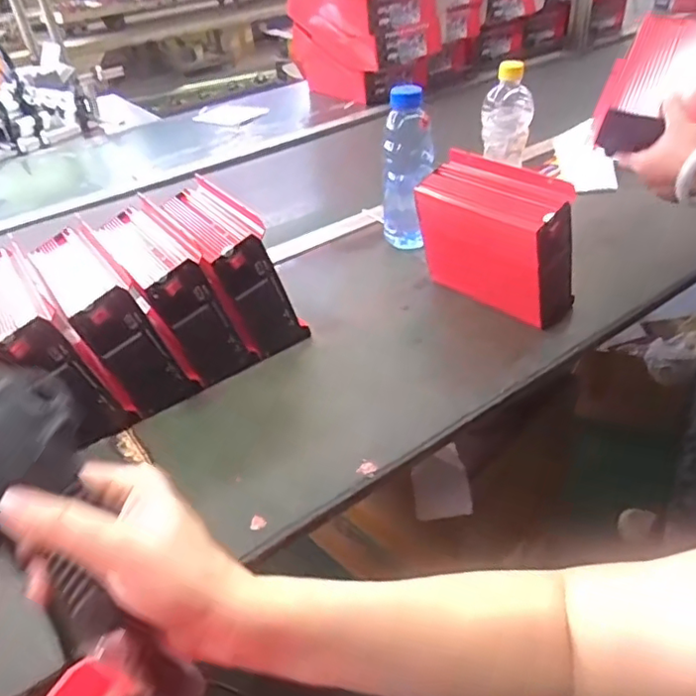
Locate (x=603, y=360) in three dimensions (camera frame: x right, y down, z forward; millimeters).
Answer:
(534, 26, 1273)

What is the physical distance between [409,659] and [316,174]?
942mm

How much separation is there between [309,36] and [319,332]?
0.922m

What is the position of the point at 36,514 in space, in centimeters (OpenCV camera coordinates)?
(-14.0, 7.5, 27.4)

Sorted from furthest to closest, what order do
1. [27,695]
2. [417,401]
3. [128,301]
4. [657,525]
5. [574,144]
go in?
[657,525] > [574,144] > [417,401] > [128,301] > [27,695]

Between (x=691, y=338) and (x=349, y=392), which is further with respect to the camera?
(x=691, y=338)

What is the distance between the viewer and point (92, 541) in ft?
0.905

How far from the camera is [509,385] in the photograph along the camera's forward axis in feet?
2.003

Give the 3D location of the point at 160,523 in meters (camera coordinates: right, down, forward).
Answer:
(-0.093, 0.088, 0.303)

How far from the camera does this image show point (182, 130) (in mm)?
1374

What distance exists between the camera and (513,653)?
333 millimetres

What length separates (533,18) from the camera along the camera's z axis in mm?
1493

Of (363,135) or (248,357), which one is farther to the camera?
(363,135)

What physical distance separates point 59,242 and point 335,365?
1.022 ft

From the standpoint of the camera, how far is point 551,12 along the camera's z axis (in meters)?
1.480

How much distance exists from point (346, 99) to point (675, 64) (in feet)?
2.561

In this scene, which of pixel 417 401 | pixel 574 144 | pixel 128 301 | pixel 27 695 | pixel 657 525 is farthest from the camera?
pixel 657 525

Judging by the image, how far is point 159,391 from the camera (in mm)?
609

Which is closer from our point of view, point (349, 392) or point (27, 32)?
point (349, 392)

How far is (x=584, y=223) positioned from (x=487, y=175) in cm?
26.1

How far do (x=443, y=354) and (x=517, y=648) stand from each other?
373 millimetres

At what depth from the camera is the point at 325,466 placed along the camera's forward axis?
1.801 ft

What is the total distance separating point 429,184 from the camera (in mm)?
690
